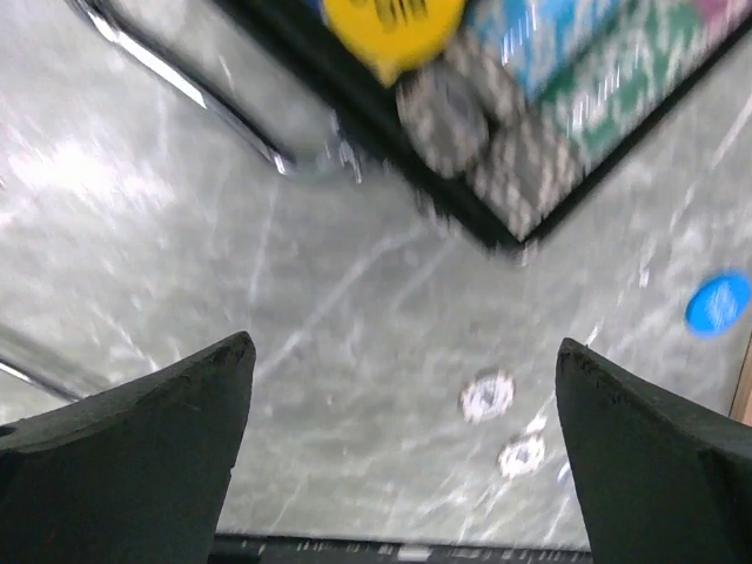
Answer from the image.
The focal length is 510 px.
[INFO] the blue disc at pixel [718, 304] offset left or right of the jaws (centimetres): right: 21.0
[INFO] the yellow disc at pixel [394, 32] offset left or right of the jaws (centimetres): left: 0.5
[INFO] remaining end effector advance to the blue disc at pixel [718, 304] (centimetres): 13.4
